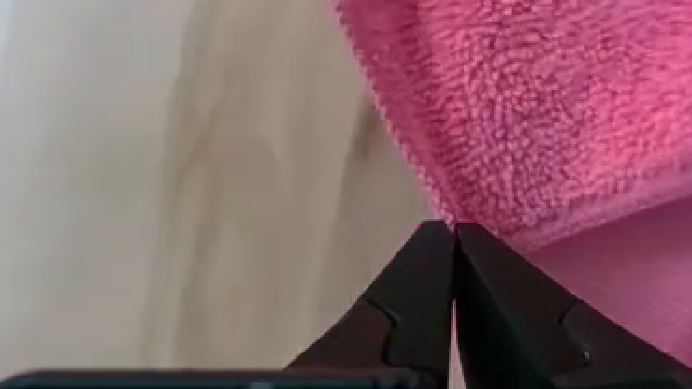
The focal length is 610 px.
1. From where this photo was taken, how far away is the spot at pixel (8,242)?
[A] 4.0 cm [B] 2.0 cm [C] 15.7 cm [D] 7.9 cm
C
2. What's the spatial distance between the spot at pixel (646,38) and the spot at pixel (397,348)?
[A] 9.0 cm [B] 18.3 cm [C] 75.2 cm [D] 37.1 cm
A
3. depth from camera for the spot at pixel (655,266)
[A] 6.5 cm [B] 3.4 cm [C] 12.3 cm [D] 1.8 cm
C
